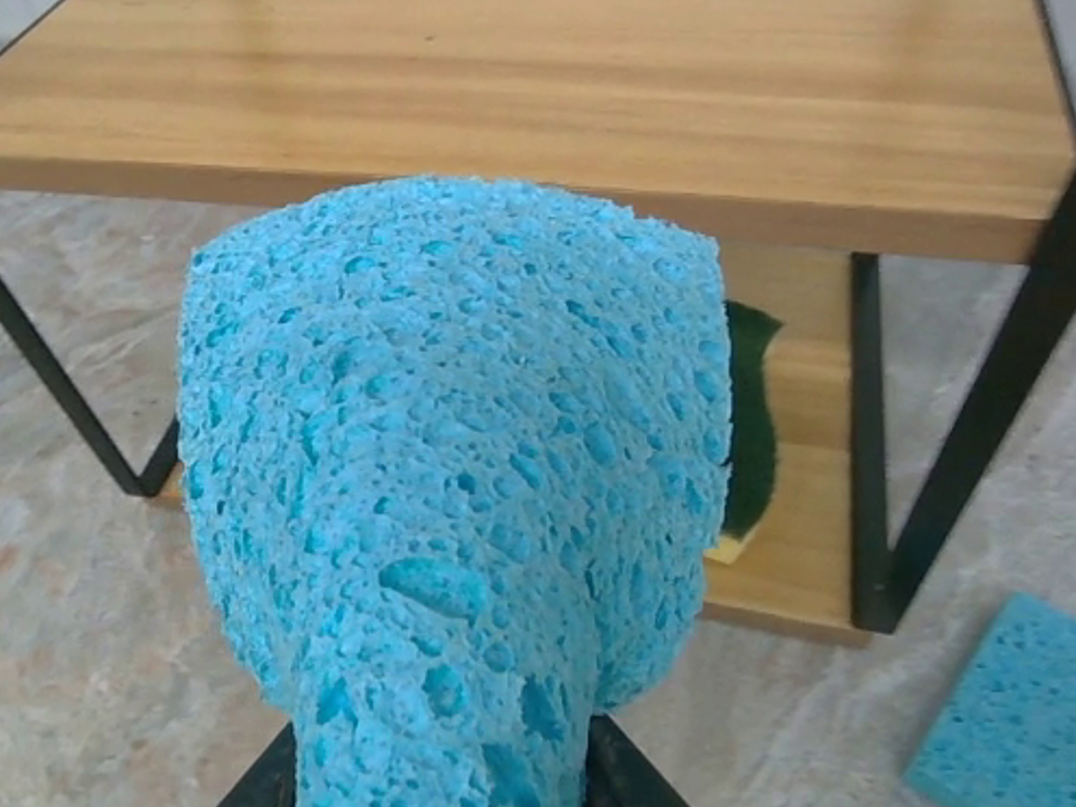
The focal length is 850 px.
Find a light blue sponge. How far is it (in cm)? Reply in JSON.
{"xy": [447, 510], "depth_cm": 8.1}
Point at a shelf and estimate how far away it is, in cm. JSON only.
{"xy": [491, 55], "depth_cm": 22.3}
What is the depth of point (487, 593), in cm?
7.7
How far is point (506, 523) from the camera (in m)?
0.08
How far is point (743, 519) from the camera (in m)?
0.29
